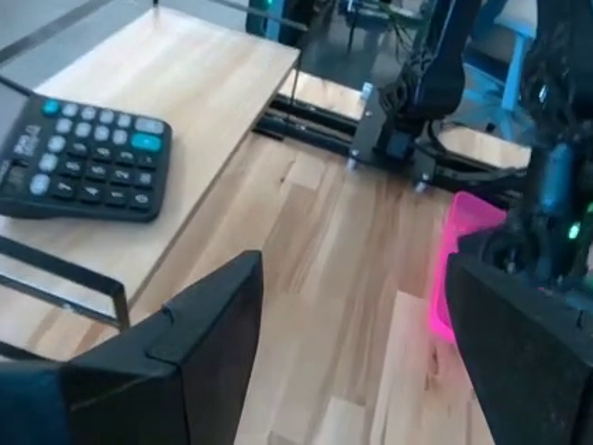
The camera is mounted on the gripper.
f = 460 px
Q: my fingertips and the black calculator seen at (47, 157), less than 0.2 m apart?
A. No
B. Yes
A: A.
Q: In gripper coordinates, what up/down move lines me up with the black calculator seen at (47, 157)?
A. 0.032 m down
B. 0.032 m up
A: A.
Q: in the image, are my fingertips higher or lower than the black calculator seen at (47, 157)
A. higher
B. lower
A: B.
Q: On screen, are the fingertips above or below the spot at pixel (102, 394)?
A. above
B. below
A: A.
